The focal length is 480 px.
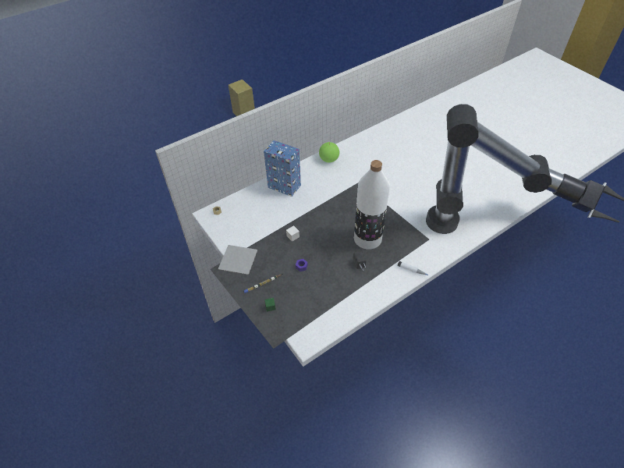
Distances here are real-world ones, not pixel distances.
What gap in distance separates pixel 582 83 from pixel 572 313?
1.096 meters

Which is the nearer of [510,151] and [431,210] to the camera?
[510,151]

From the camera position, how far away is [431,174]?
170.0cm

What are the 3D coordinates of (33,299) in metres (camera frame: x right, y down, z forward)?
(-1.437, 0.337, 2.496)

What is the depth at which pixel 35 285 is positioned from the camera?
2.549 meters

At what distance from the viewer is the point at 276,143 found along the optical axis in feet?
5.143

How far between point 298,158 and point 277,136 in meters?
0.297

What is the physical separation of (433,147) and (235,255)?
0.846m

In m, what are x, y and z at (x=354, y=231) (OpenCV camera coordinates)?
(0.131, -0.008, 1.492)

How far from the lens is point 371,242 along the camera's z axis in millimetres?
1464

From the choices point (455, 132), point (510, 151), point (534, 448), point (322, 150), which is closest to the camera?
point (455, 132)

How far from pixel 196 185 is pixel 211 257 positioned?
412 mm

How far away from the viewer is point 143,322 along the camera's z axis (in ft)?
7.866

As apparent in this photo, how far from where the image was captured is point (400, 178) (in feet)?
5.545

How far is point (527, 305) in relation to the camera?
7.961 feet

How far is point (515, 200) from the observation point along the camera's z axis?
1.612m

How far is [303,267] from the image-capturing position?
1.429 m

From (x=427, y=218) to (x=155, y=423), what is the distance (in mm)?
1456

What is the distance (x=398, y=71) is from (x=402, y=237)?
2.772 ft

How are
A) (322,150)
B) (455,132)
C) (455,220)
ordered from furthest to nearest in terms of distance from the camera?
(322,150), (455,220), (455,132)

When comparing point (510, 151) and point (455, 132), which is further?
point (510, 151)

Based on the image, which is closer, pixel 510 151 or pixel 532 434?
pixel 510 151

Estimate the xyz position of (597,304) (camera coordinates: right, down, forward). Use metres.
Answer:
(1.434, 0.354, 2.423)
